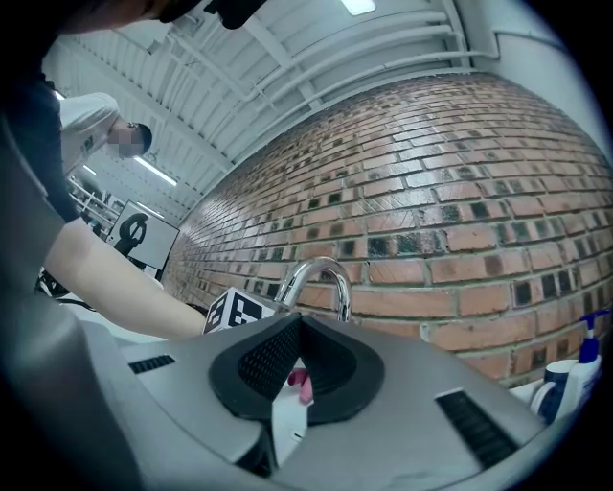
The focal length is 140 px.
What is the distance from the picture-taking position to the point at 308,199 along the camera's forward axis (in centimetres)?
51.9

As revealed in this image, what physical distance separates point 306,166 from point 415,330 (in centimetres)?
71.6

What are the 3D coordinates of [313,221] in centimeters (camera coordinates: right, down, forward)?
(3.4, -7.0, 45.8)

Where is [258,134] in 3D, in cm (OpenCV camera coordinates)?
(-52.3, -125.7, 141.6)

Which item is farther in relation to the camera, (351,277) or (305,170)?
(305,170)

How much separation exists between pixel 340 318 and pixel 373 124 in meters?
0.769

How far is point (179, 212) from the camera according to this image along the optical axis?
3.819 m

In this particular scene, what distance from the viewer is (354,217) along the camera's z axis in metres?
0.377

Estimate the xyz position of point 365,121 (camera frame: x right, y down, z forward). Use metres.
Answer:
(0.305, -0.595, 0.554)

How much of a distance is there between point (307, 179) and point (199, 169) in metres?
3.018

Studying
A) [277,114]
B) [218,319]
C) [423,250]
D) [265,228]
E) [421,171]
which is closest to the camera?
[218,319]

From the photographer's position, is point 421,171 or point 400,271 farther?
point 421,171

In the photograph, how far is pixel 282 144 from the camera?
1035 mm

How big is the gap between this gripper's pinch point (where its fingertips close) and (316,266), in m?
0.077

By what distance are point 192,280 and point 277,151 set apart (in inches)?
46.87

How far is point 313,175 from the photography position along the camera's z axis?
57.0cm

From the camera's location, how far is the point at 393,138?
1.349ft

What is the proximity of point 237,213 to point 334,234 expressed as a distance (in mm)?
737

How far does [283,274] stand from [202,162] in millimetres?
3024

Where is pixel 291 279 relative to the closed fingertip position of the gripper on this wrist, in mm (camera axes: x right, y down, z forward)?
(-6, -13, 49)

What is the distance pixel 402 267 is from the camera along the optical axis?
10.24 inches

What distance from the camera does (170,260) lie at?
7.136 ft

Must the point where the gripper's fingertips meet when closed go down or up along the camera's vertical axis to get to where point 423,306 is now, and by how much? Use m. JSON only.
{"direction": "down", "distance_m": 0.063}

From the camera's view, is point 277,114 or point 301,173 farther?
point 277,114

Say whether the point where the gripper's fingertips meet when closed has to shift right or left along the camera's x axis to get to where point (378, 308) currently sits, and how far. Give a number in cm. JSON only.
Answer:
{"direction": "right", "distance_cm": 15.7}

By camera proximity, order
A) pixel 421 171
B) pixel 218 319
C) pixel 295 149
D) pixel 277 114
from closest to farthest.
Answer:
pixel 218 319, pixel 421 171, pixel 295 149, pixel 277 114

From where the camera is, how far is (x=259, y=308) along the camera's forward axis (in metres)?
0.198
